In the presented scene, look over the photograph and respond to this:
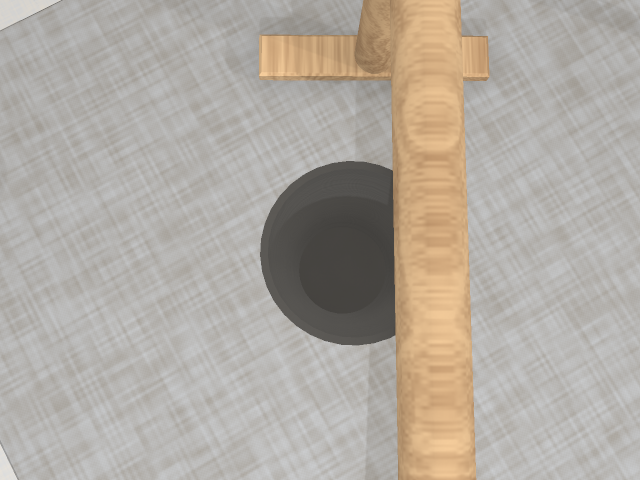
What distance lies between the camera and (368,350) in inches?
17.18

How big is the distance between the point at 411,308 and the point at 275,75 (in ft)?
0.876

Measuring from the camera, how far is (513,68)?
0.464 meters

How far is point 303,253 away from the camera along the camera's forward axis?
334mm

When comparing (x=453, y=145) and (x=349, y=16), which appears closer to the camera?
(x=453, y=145)

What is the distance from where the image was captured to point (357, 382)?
0.433 metres

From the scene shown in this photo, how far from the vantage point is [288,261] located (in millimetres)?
300

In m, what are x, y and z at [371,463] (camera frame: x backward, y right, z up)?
(-0.427, 0.034, -0.146)

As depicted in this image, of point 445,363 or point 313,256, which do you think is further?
point 313,256

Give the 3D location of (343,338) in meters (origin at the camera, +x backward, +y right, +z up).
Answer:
(-0.248, 0.009, -0.037)

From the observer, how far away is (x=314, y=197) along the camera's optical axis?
0.279 metres

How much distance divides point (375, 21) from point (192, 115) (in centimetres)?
15.0

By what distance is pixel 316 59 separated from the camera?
0.450 m

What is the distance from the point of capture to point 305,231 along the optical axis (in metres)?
0.313

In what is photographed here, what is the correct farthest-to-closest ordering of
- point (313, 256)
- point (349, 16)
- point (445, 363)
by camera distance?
1. point (349, 16)
2. point (313, 256)
3. point (445, 363)

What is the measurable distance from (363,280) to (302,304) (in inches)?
2.09

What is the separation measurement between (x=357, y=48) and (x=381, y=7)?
0.242 ft

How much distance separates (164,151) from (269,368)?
6.52 inches

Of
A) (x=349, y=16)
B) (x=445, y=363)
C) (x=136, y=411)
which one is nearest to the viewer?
(x=445, y=363)

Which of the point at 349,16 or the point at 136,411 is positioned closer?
the point at 136,411

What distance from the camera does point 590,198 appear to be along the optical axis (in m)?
0.453

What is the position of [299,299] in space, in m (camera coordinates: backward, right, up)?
(-0.293, -0.009, -0.027)
